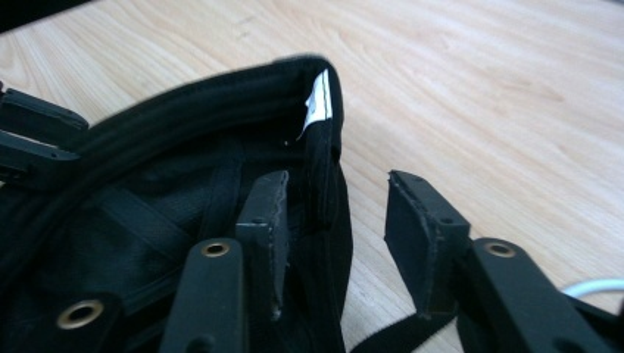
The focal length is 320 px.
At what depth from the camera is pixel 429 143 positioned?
218mm

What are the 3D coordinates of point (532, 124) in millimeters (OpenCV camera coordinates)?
(158, -37, 227)

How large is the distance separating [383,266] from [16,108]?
0.215 meters

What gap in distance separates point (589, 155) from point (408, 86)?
129 millimetres

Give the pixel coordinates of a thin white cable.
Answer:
(596,289)

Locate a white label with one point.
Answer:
[317, 100]

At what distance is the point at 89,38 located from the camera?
0.981ft

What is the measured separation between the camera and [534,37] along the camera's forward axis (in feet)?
0.954

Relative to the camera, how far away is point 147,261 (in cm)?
14.0

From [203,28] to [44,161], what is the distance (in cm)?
20.8

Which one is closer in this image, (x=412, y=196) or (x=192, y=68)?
(x=412, y=196)

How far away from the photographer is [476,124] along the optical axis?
0.228 meters

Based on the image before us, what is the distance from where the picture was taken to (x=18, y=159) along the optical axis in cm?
14.4

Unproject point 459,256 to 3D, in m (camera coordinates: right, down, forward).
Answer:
(0.034, 0.018, 0.073)

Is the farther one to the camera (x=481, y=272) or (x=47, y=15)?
(x=47, y=15)

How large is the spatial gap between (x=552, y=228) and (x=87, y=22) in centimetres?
42.6

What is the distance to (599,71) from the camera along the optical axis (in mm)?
262

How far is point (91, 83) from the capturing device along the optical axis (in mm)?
261

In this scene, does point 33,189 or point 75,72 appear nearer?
point 33,189
